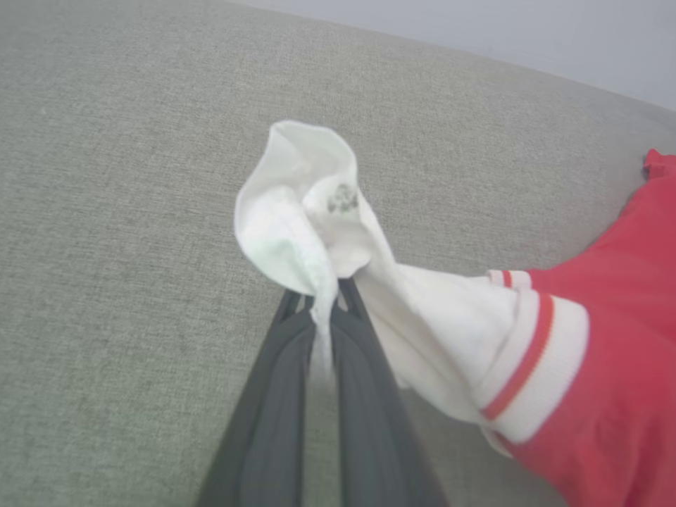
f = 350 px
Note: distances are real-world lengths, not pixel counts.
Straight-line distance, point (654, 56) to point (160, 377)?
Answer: 0.833 meters
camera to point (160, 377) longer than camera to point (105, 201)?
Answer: nope
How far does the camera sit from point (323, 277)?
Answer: 0.075 meters
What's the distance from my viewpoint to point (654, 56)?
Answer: 0.551 meters
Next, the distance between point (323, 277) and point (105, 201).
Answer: 0.156 meters
